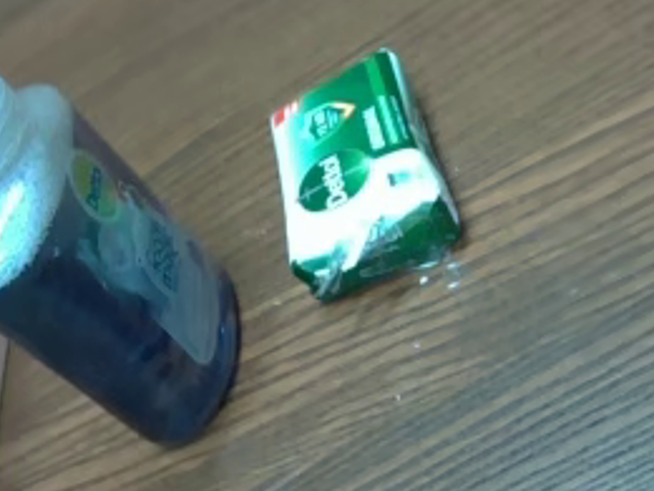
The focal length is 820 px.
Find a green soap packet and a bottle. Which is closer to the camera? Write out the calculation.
Green soap packet: pixel (371, 215), depth ≈ 26.5 cm
Bottle: pixel (59, 255), depth ≈ 22.1 cm
Depths: 22.1 < 26.5
Answer: bottle
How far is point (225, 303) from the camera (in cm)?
29.3
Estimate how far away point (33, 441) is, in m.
0.316
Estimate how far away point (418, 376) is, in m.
0.256
